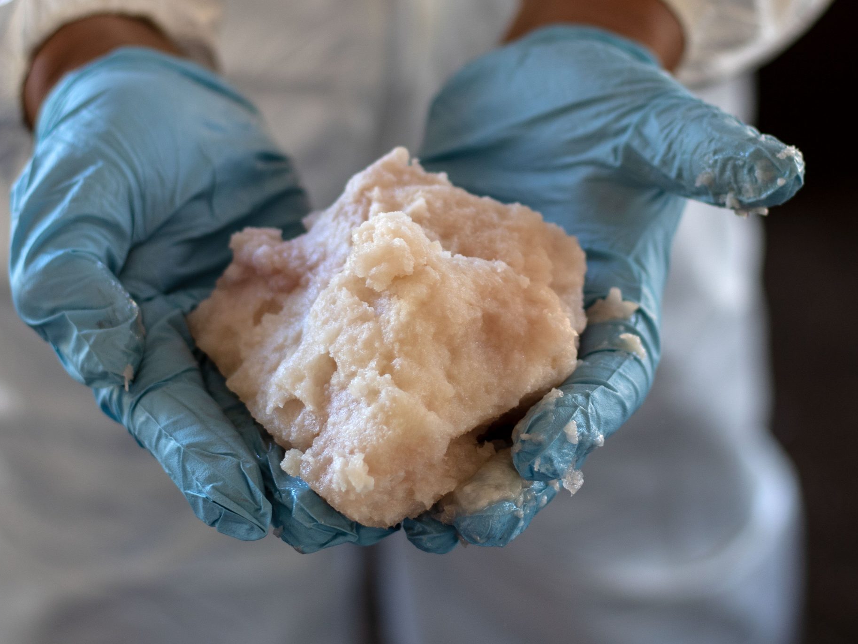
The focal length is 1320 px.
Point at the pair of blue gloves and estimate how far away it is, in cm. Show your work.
Location: (226, 175)
Opposite edges: (16, 296), (797, 188)
Size in the image = sqrt((797 - 16)^2 + (296 - 188)^2) = 788 px
Actual size: about 25.2 cm
Depth = focal length * actual size / size in the image = 1320 * 25.2 / 788 = 42.2 cm
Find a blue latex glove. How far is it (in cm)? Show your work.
Location: (606, 198)
Opposite edges: (509, 541), (617, 36)
Size in the image = sqrt((617 - 509)^2 + (541 - 36)^2) = 516 px
Actual size: about 17.0 cm
Depth = focal length * actual size / size in the image = 1320 * 17.0 / 516 = 43.5 cm
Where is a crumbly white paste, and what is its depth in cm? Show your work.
Location: (393, 336)
Opposite edges: (246, 404), (577, 249)
Size in the image = sqrt((577 - 246)^2 + (404 - 249)^2) = 365 px
Actual size: about 11.0 cm
Depth = focal length * actual size / size in the image = 1320 * 11.0 / 365 = 39.8 cm
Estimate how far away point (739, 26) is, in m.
0.509
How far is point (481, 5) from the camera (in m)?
0.571
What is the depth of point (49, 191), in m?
0.409
